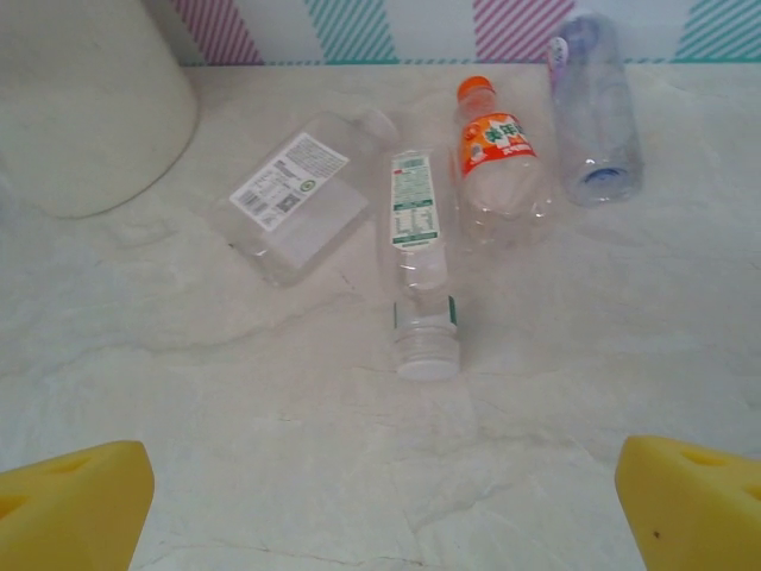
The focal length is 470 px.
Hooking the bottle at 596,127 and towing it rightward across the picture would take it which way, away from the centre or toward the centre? away from the centre
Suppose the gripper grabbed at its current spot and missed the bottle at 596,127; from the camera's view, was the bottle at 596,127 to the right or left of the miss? right
